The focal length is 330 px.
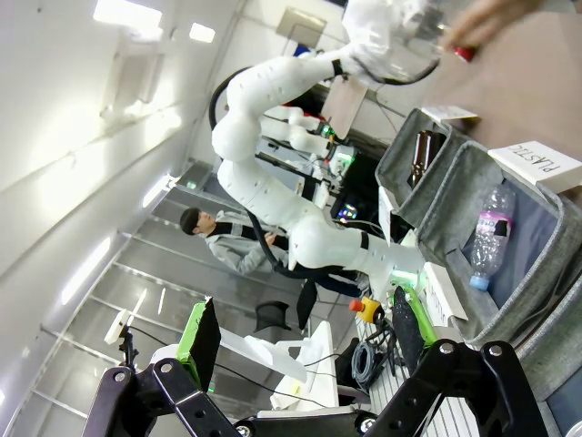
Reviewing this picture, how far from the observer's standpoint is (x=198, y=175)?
5.240 metres

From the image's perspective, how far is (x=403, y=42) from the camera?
2.095 feet

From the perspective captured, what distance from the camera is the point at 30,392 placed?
1737 mm

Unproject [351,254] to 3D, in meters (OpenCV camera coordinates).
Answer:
(0.165, 0.081, 0.894)

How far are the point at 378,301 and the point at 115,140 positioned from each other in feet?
8.818

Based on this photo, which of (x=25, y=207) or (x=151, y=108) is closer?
(x=25, y=207)

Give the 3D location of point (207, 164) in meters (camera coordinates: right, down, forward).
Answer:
(-1.391, -1.008, 5.374)

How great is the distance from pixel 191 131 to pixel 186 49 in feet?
5.585

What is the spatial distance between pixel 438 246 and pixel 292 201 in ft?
1.298

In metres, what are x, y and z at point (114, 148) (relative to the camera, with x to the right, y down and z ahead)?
(-1.611, -0.690, 2.677)

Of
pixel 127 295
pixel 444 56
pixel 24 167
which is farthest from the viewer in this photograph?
pixel 127 295

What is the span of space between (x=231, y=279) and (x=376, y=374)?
302.4cm

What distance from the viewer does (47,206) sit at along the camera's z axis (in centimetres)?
193.8

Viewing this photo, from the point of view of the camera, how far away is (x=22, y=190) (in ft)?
5.266

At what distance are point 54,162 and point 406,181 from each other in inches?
87.38

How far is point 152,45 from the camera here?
2.532m

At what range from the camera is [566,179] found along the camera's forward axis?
31.8 cm

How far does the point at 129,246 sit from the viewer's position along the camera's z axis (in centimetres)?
346.7

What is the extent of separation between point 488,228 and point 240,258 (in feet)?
6.960

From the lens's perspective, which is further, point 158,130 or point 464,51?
point 158,130

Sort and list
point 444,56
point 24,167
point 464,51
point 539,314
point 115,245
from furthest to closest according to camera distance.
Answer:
1. point 115,245
2. point 24,167
3. point 444,56
4. point 464,51
5. point 539,314

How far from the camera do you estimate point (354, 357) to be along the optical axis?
101.1 cm

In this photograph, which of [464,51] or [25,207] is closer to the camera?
[464,51]
